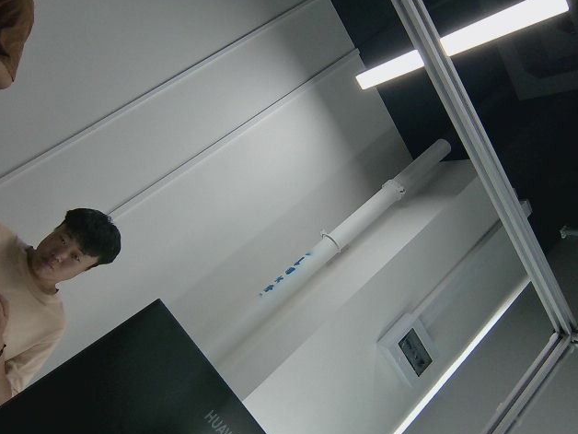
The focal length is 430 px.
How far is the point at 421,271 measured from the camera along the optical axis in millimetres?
2313

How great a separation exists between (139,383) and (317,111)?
2406mm

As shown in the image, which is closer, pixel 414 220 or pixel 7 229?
pixel 7 229

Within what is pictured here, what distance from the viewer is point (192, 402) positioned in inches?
26.43

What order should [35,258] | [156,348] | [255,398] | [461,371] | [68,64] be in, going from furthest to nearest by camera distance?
[461,371]
[68,64]
[255,398]
[35,258]
[156,348]

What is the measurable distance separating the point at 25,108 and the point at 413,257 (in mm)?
2125

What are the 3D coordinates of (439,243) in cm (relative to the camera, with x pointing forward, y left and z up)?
(236.4, -83.8, -14.9)

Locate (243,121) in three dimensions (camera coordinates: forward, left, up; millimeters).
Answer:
(2588, 277, 582)

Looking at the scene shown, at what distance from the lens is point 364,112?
2.961 metres

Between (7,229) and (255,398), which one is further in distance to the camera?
(255,398)

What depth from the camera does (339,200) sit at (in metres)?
2.881

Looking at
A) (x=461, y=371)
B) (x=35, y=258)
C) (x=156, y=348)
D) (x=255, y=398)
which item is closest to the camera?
(x=156, y=348)

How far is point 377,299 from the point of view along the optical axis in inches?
86.31

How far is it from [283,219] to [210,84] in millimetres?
925

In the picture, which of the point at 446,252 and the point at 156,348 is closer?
the point at 156,348

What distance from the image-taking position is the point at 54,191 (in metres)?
2.171

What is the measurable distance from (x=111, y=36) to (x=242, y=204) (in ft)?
3.771

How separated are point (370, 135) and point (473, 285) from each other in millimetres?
1208

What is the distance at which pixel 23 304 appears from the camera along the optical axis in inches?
52.49

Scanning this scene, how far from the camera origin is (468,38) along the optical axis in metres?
1.764

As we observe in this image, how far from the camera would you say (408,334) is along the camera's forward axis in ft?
7.168

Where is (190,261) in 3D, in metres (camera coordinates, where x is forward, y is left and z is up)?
(2.469, 0.573, -0.256)

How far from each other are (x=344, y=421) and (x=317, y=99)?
1.913 metres
